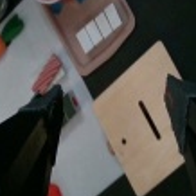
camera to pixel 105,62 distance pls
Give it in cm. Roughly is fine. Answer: The range from the camera to pixel 105,62 is 59 centimetres.
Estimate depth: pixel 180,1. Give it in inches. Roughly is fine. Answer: In this image, the depth of pixel 180,1 is roughly 22 inches.
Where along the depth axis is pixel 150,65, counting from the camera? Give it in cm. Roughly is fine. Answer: Pixel 150,65 appears at a camera distance of 47 centimetres.
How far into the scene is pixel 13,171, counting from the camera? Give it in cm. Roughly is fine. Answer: The z-distance from the camera to pixel 13,171 is 8 centimetres.
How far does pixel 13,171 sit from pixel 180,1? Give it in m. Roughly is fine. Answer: The vector from pixel 180,1 to pixel 13,171 has a length of 0.53 metres.
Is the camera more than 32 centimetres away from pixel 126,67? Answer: yes
